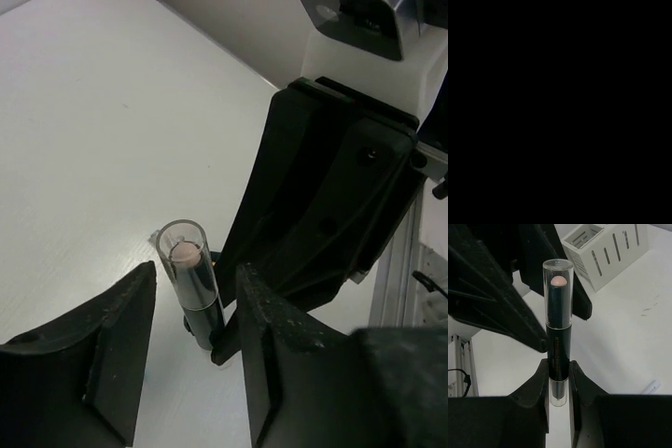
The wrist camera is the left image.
So which is further, point <266, 407> or the white table at <32, 140>?
white table at <32, 140>
camera to the black stick at <197, 313> distance pls
Give it in inches. Leave out the unit.
6
The black stick at <197, 313> to the white table at <32, 140>, how far? Give it in inches. Leave out the unit.
15
Depth ordering question: point <325, 206> in front of point <132, 94> relative to the camera?
Yes.
Point <324, 69> to point <266, 407>, how far? Give it in inches. Leave out the unit.
6
